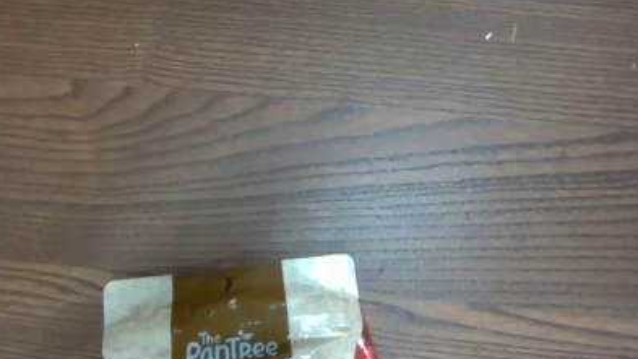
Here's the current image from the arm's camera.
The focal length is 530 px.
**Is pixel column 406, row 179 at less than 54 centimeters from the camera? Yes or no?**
yes

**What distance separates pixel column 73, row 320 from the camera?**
~31.8 centimeters

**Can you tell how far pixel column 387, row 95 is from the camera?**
~35.4 centimeters

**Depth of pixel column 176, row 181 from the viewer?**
~33.6 centimeters

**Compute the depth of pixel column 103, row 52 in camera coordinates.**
~34.6 centimeters

